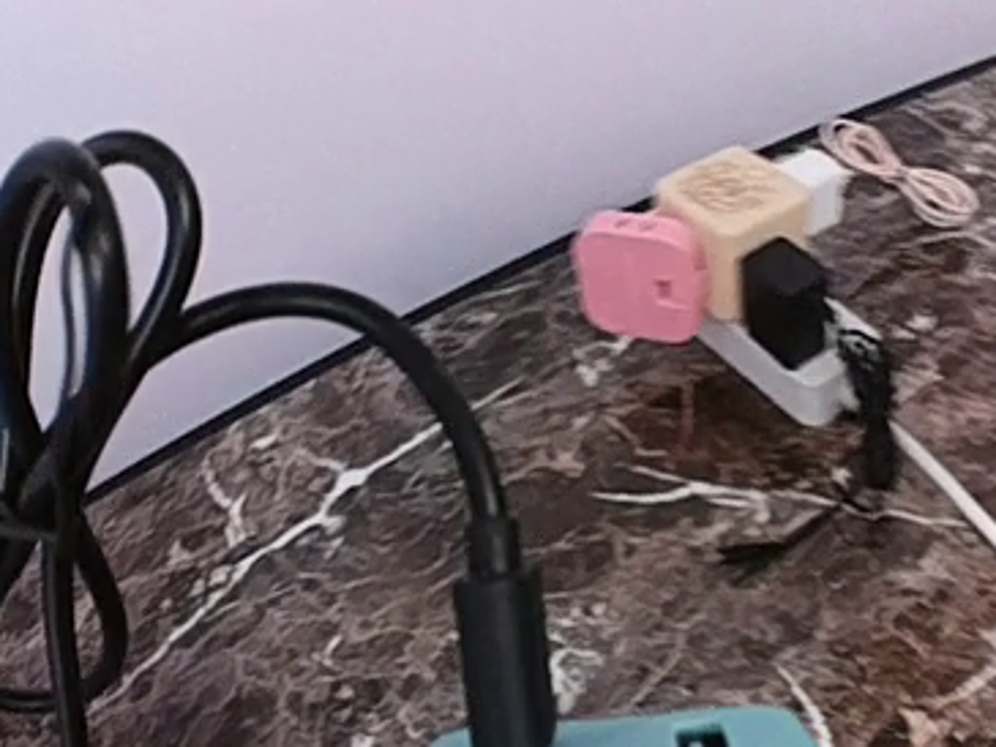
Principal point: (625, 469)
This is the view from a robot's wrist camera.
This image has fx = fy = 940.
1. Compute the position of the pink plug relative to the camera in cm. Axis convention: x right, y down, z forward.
(0.6, -9.5, 41.8)
